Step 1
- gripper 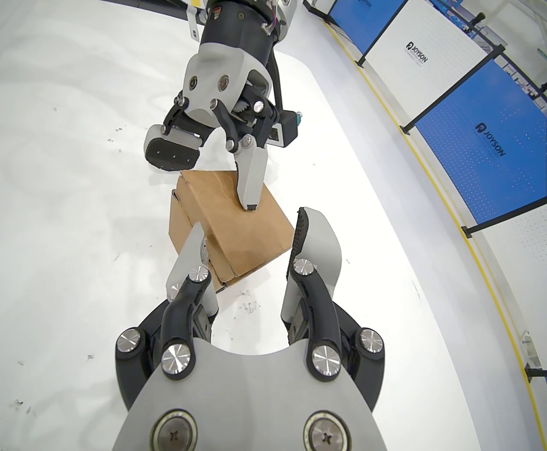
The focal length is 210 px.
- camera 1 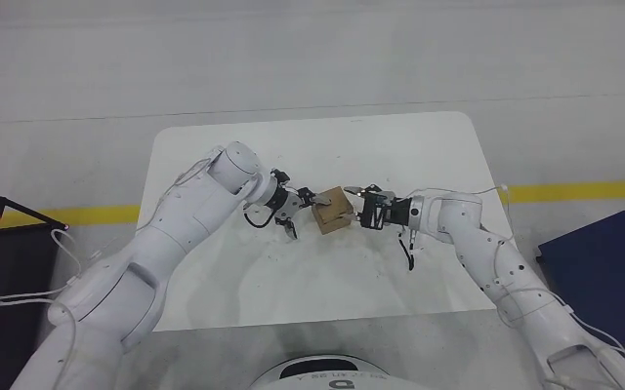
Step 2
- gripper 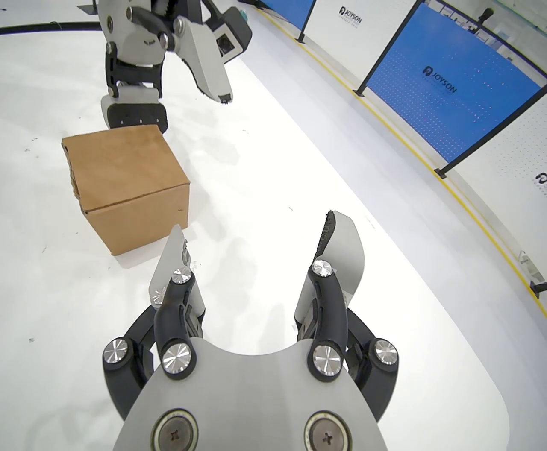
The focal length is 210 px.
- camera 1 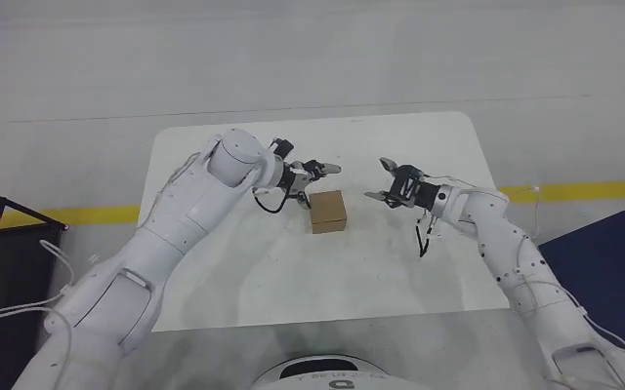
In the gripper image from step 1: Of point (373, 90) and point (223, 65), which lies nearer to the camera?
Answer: point (223, 65)
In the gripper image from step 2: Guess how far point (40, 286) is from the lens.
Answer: roughly 0.176m
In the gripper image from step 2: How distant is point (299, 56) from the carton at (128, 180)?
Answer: roughly 3.188m
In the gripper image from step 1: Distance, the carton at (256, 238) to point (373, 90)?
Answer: roughly 3.201m
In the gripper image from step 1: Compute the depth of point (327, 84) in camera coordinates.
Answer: roughly 2.059m
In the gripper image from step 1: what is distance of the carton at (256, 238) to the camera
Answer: roughly 0.154m
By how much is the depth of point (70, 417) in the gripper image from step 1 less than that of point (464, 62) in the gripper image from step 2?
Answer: 1.419m
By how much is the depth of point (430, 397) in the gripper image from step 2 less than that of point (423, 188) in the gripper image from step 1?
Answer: 1.742m
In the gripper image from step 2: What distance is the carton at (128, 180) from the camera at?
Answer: roughly 0.163m
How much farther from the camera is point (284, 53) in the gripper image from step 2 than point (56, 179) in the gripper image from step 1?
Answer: 2.231m
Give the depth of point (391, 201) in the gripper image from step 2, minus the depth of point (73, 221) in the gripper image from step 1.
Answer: 1.389m
